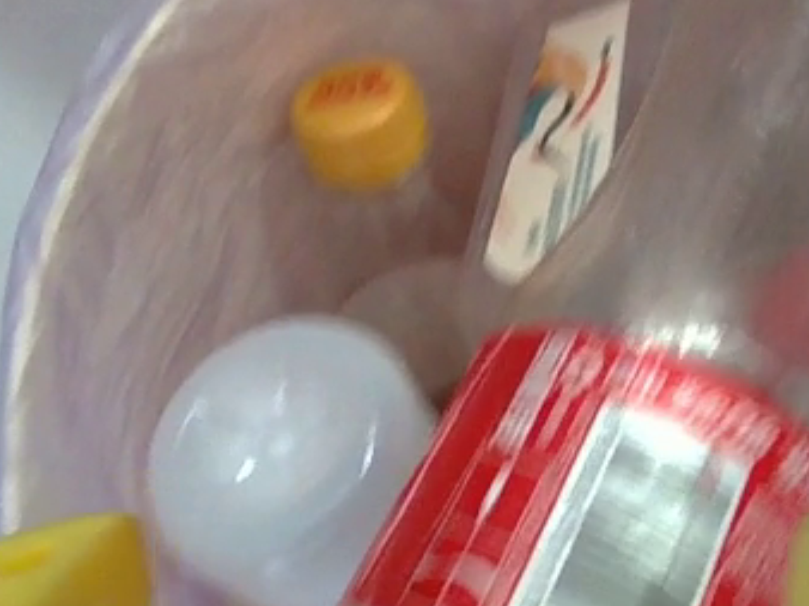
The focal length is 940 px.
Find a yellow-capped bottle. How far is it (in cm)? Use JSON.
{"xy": [360, 123], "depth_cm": 20.7}
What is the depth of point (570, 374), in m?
0.127
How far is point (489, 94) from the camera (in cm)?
24.9
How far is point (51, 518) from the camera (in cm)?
15.6
